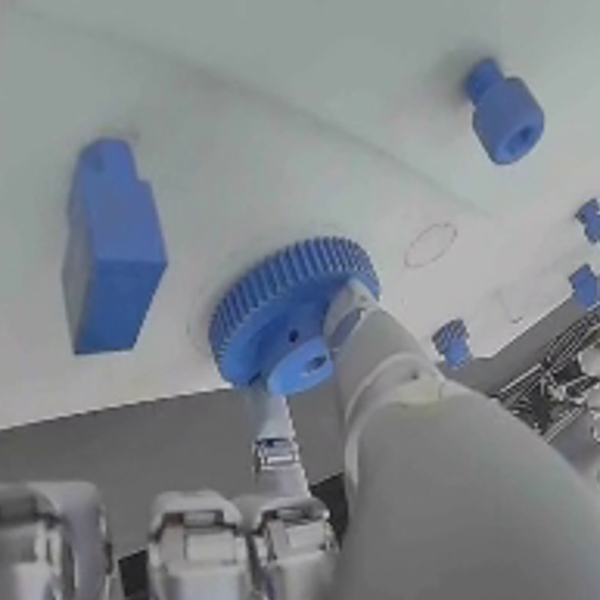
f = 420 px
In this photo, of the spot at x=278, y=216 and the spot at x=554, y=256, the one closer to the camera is the spot at x=278, y=216.
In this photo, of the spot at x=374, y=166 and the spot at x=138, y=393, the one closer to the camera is the spot at x=374, y=166.
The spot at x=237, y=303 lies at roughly 0.127 metres from the camera.
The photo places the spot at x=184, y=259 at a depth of 0.109 metres.
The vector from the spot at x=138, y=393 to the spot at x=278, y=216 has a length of 0.077 metres.
